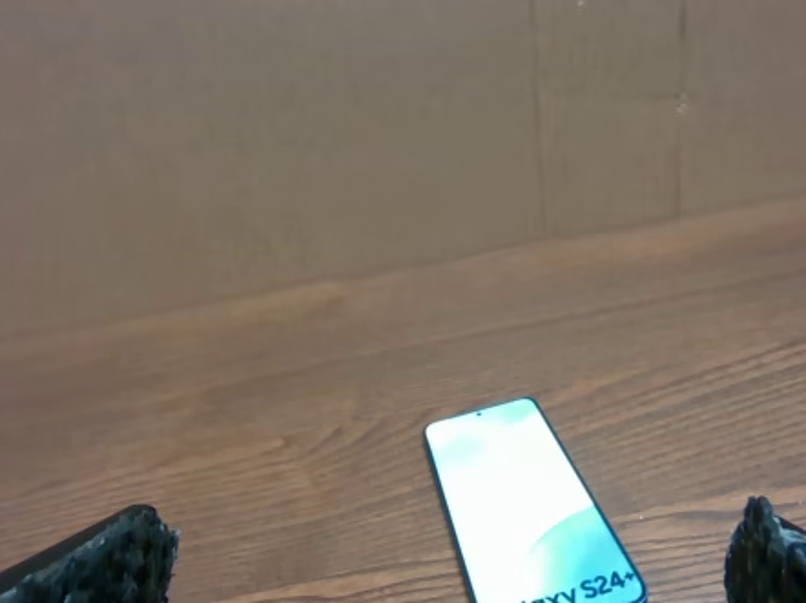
- left-right and up-down from the gripper's centerline to the phone at pixel [551, 572]: 4.5 cm right, then 15.1 cm down
- depth of the phone at pixel [551, 572]: 27.5 cm
